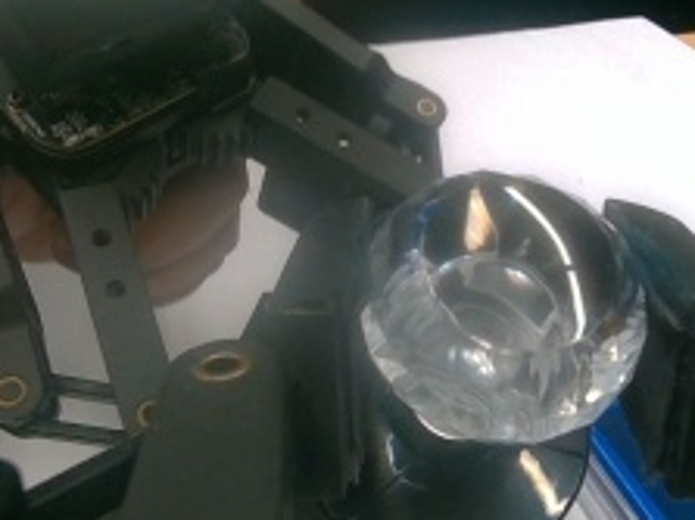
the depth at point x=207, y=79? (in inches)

5.4 inches from the camera.

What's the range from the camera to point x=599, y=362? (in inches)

Estimated at 2.9 inches.

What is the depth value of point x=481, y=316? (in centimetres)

Somewhere near 7.5 centimetres.

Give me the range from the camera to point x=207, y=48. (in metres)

Point x=207, y=48 sits about 0.138 metres away.

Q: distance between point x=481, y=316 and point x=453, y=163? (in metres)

Straight line: 0.317 metres.

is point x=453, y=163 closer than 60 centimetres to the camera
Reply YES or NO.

YES.

